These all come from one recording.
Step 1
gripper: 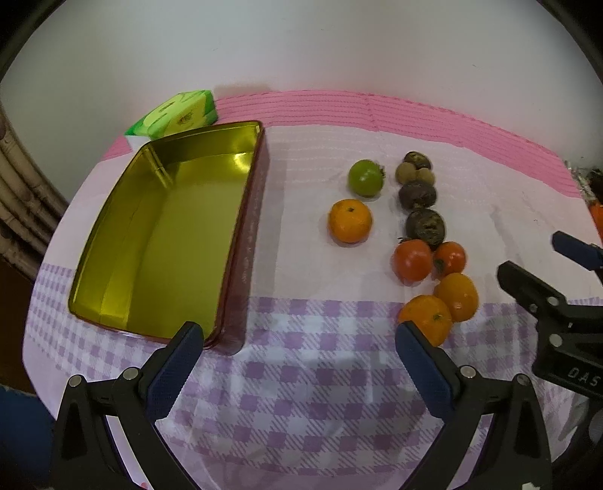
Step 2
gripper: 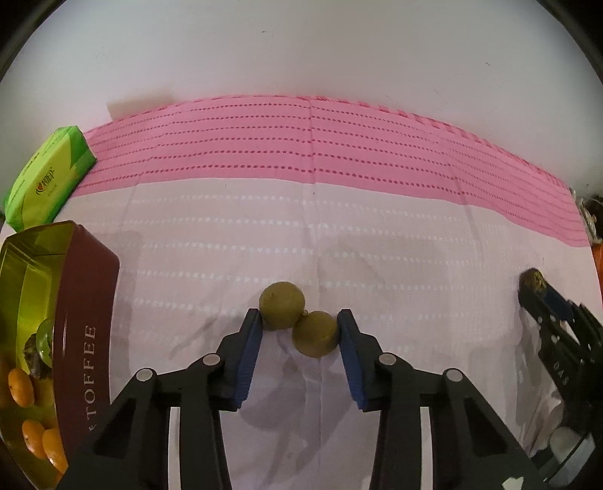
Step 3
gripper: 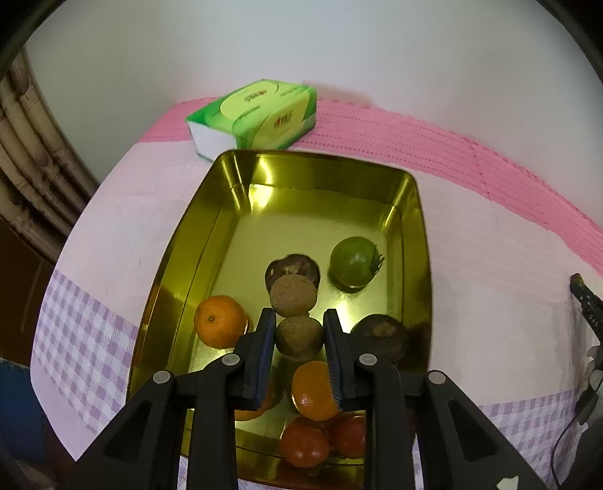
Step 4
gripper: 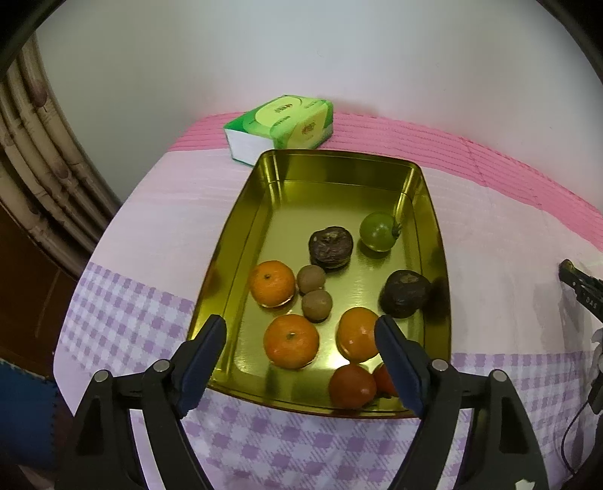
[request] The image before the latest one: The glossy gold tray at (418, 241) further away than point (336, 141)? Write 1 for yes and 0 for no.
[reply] 0
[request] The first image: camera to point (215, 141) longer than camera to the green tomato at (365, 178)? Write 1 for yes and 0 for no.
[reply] 1
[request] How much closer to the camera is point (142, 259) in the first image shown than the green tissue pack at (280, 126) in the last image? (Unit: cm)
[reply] 4.0 cm
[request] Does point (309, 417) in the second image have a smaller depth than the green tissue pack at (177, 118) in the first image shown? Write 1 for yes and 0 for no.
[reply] 1
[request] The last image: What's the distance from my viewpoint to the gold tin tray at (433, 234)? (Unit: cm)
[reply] around 17.6 cm
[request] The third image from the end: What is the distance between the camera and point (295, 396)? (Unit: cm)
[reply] around 10.9 cm
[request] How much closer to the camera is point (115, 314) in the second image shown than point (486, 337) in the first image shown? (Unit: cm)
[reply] 3.1 cm
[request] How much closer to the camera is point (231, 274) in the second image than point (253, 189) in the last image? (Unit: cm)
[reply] 9.2 cm
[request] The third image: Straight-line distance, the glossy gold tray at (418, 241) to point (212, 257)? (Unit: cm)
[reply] around 16.8 cm
